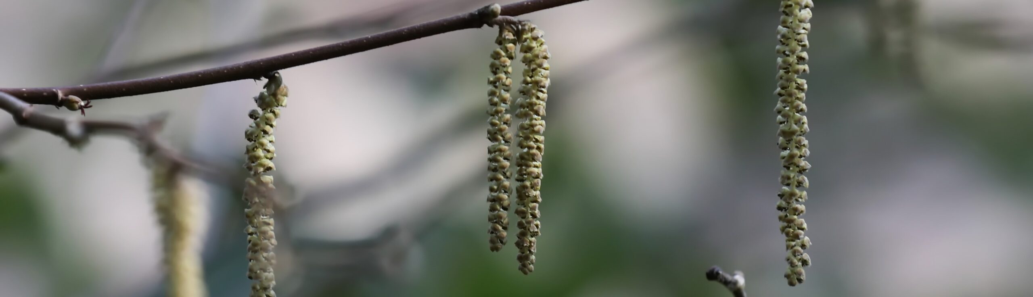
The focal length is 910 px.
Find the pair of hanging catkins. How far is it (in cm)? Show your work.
Pixel: (525, 138)
Endpoints: (519, 23), (519, 268)
Span in the image = 268 - 23 = 245 px
Actual span: about 5.9 cm
Distance from the camera = focal length * actual span / span in the image = 910 * 5.9 / 245 = 21.9 cm
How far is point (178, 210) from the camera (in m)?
0.192
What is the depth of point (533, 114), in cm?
21.8
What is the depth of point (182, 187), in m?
0.192
